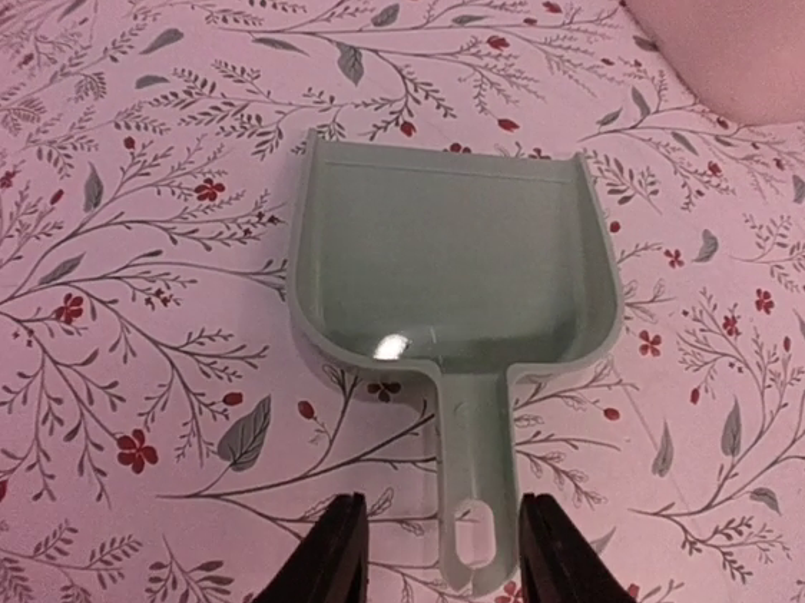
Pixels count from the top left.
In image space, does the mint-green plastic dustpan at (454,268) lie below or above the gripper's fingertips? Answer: In the 2D image, the mint-green plastic dustpan at (454,268) is above the gripper's fingertips.
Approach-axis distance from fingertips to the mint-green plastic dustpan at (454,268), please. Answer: I'd say 5.3 in.
